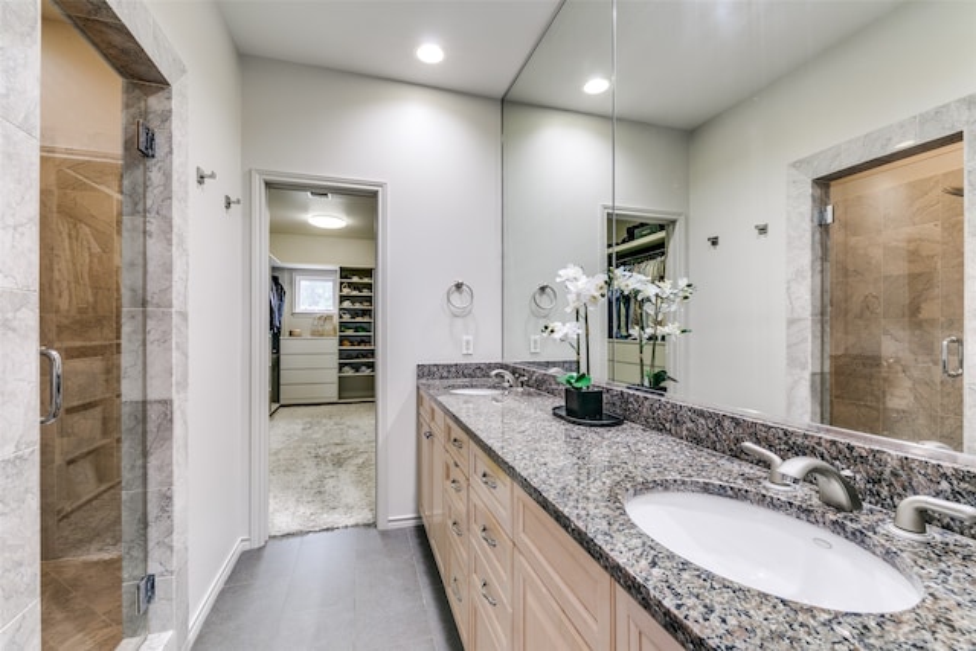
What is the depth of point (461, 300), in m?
2.635
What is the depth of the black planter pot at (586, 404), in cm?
152.0
